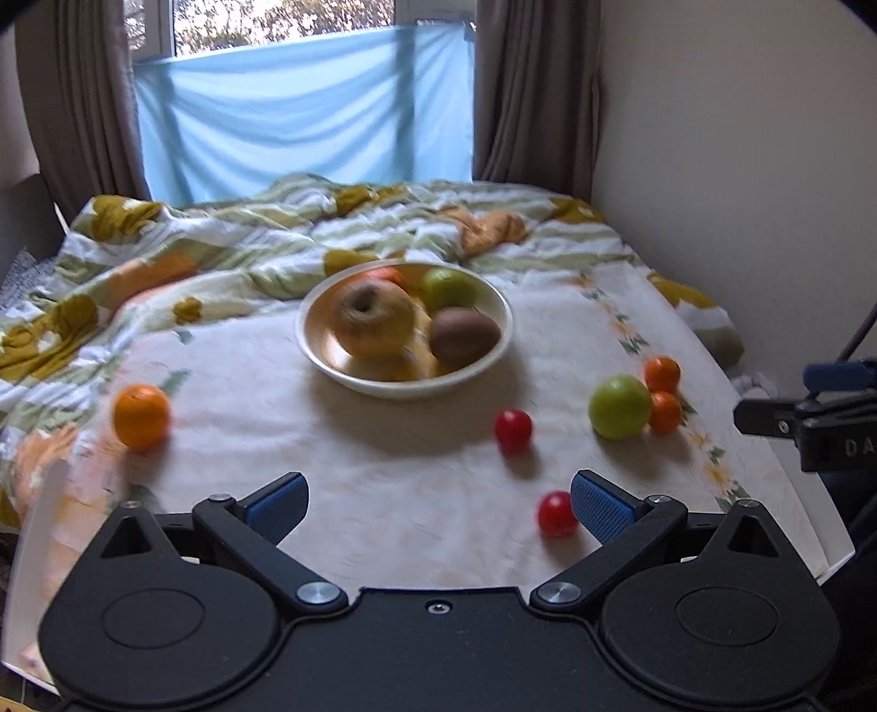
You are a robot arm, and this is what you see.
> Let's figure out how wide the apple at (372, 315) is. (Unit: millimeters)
About 69 mm.
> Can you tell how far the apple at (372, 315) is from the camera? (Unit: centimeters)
31.2 cm.
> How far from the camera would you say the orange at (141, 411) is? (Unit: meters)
It's about 0.260 m away.
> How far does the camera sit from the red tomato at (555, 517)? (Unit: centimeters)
Around 23.4 cm.
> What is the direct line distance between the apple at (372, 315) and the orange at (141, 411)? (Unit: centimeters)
Approximately 20.5 cm.
